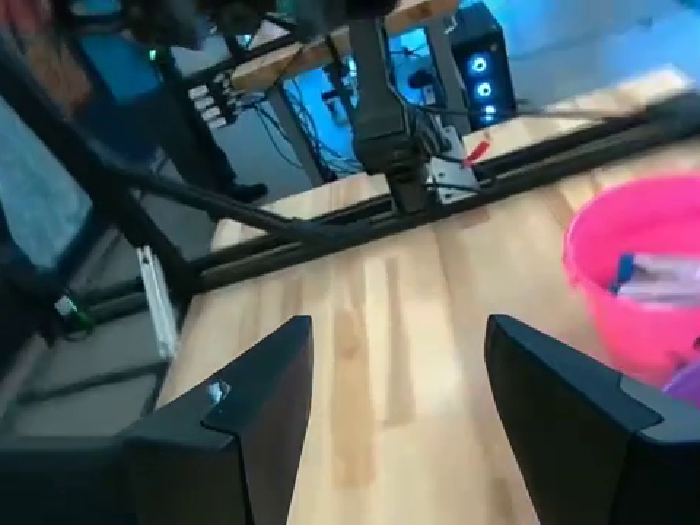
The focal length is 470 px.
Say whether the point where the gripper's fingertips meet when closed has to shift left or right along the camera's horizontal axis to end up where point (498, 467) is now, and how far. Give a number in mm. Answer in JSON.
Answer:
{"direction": "right", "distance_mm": 106}

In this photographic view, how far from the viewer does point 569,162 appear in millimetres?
590

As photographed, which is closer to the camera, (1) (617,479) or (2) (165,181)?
(1) (617,479)

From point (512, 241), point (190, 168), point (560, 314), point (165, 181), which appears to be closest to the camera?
point (560, 314)

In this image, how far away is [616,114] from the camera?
62.5cm

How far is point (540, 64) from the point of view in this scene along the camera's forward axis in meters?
2.653

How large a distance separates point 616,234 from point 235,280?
0.510 m

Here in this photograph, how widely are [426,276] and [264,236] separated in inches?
11.11

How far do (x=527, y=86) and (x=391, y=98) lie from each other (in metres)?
2.312

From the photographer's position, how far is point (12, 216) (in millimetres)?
2615

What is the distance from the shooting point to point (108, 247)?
329.7 centimetres

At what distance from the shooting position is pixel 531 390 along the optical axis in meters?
0.084

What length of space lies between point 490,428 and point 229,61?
1629 mm

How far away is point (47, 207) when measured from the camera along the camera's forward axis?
9.449 ft

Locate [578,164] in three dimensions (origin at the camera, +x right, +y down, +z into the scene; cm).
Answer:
(28.9, -12.4, 58.7)

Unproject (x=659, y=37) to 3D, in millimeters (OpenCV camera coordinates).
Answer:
(1624, -1179, 2401)

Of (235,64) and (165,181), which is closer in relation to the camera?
(165,181)

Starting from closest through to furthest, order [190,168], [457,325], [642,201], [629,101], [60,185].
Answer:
1. [642,201]
2. [457,325]
3. [629,101]
4. [190,168]
5. [60,185]

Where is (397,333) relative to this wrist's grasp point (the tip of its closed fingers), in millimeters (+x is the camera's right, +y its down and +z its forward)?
(38, 60, 413)

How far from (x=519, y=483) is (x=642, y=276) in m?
0.212

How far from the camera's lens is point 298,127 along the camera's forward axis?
174.2 centimetres

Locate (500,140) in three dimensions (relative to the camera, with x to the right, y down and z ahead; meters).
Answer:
(0.226, -0.182, 0.701)

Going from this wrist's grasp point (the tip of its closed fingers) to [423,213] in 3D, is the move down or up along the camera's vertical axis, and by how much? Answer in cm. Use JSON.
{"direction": "up", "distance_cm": 8.3}

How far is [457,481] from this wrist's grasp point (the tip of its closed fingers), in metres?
0.327

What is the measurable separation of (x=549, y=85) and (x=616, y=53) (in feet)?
1.335

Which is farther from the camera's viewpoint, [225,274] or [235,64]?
[235,64]

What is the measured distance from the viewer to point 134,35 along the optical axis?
9.36 inches
